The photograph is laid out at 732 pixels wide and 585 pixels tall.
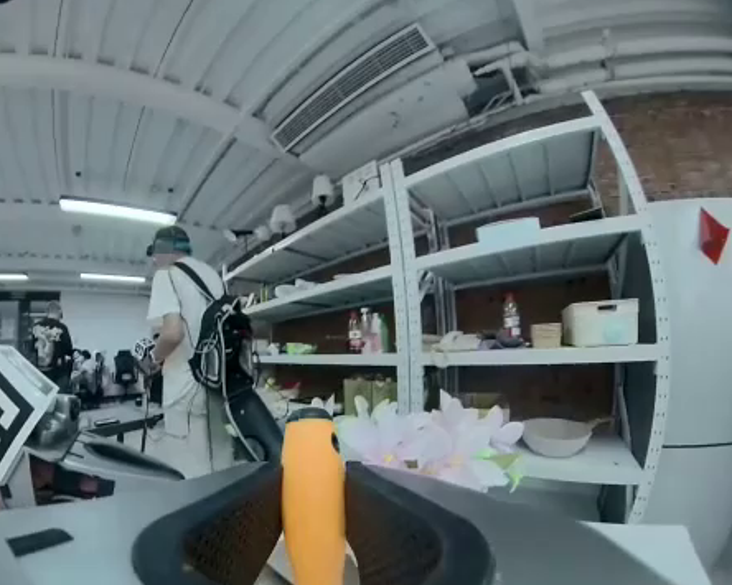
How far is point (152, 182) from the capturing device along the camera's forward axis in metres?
1.962

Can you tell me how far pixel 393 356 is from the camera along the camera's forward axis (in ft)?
3.733

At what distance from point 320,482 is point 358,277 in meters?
1.246

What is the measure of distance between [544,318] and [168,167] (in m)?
3.212

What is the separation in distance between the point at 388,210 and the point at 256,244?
8.142 ft

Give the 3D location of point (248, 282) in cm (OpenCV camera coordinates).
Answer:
(-133.8, -14.9, 267.0)

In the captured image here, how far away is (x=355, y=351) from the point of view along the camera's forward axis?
1.307m

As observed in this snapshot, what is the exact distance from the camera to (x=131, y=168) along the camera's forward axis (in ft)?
5.537

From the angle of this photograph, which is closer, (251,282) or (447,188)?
(447,188)

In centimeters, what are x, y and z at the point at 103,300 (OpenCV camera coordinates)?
(-516.0, -10.6, 332.9)

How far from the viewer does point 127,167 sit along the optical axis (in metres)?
1.645

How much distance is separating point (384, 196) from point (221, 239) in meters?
3.256

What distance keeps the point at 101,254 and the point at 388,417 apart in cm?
522.8

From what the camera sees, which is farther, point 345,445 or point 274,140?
point 274,140

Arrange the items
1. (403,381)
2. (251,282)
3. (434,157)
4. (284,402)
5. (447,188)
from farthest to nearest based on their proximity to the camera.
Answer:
1. (251,282)
2. (434,157)
3. (284,402)
4. (447,188)
5. (403,381)

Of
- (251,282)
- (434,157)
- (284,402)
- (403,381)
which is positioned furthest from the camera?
(251,282)

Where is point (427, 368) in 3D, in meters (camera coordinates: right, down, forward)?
(0.368, 0.427, 1.409)

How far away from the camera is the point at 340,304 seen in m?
2.026

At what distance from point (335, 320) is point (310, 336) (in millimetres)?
358

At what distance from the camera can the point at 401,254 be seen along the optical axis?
1.200 m

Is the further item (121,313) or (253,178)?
(121,313)

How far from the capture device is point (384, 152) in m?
1.945

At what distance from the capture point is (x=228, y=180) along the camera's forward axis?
2.360m
